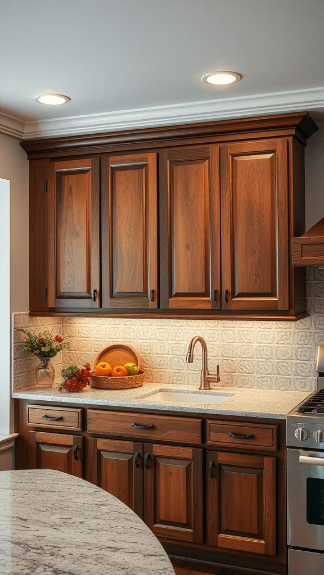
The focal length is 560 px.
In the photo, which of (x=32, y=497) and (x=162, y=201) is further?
(x=162, y=201)

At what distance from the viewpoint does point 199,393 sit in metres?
3.58

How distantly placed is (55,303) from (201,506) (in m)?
1.61

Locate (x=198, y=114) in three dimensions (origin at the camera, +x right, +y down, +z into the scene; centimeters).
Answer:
(21, -103, 330)

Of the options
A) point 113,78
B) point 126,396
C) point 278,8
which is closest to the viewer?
point 278,8

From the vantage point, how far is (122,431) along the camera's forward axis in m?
3.31

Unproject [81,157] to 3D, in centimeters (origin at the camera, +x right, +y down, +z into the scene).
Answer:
(-54, -87, 373)

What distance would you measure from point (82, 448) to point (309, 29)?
8.52 ft

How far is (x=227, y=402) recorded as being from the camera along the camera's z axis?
319 cm

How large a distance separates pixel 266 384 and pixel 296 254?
0.99 meters

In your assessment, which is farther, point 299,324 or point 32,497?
point 299,324

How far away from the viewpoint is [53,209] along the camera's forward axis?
3807 mm

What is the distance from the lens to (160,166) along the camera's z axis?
138 inches

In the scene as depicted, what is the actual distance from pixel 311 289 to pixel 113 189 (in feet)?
4.66

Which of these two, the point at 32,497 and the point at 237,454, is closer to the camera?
the point at 32,497

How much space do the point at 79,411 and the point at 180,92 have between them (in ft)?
6.47

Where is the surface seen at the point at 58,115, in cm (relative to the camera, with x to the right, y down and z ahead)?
(-66, -109, 354)

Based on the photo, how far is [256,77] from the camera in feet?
9.42

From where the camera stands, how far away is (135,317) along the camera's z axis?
3594 mm

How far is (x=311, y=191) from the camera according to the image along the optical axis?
137 inches

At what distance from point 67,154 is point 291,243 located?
64.7 inches

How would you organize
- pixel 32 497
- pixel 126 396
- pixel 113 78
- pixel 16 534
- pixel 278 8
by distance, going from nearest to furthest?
pixel 16 534 → pixel 32 497 → pixel 278 8 → pixel 113 78 → pixel 126 396

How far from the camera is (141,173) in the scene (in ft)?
11.7
